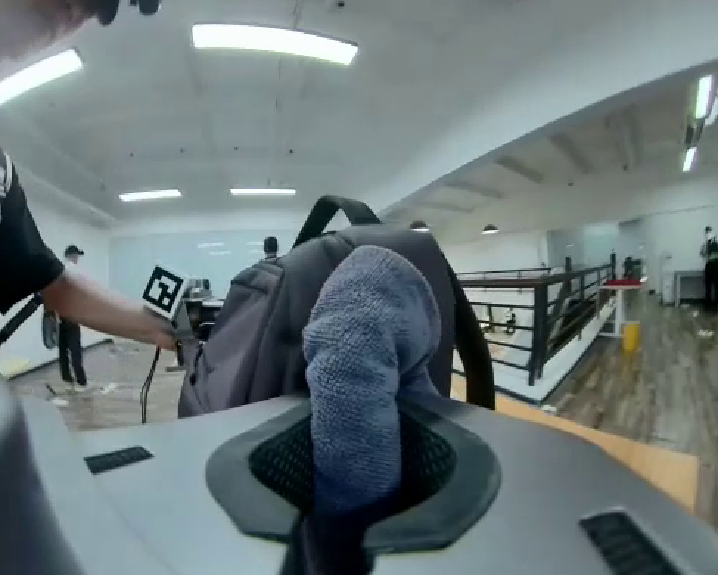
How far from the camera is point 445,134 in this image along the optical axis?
210.8 cm

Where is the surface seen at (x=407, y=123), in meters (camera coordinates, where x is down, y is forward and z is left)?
(-2.265, 2.598, -0.675)

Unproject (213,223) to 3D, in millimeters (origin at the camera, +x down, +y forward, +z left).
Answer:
(-1430, 4409, 3316)

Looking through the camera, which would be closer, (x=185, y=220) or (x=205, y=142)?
(x=205, y=142)

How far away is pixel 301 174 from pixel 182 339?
534.0 centimetres

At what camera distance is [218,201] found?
14.491ft

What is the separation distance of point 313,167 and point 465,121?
139.91 inches

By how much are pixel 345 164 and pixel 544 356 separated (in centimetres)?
470.4

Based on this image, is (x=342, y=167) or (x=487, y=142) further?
(x=342, y=167)

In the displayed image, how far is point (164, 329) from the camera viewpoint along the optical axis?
0.262m

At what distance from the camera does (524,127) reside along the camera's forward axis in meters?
1.338

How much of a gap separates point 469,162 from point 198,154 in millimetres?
4627

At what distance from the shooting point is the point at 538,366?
60.35 inches

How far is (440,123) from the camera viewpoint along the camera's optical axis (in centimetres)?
214.0

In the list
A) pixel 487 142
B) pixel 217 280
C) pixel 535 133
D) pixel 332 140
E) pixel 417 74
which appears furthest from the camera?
pixel 217 280

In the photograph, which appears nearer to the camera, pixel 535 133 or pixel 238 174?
pixel 535 133

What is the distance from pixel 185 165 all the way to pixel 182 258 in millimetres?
1989

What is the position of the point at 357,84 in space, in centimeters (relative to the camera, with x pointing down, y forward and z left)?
(-276.3, 237.9, 2.0)

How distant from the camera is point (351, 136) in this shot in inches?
140.01

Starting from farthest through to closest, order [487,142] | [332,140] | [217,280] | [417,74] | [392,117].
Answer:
[217,280]
[332,140]
[392,117]
[417,74]
[487,142]

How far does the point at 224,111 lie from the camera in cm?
250.6

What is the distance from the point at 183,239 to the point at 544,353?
6259mm

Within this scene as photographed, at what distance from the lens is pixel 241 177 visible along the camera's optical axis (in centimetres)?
431.6
